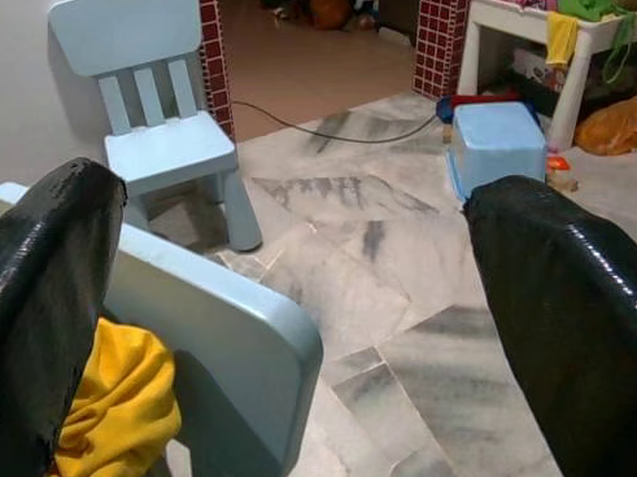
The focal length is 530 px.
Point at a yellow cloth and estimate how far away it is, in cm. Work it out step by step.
Pixel: (561, 25)
Endpoints: (561, 66), (563, 15)
Apparent size = √((563 − 561)² + (66 − 15)²) = 51 px
Real size ≈ 13.2 cm
Depth = focal length × real size / apparent size = 530 × 13.2 / 51 = 137.2 cm
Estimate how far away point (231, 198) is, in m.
1.19
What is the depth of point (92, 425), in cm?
30.0
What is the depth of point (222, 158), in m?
1.13
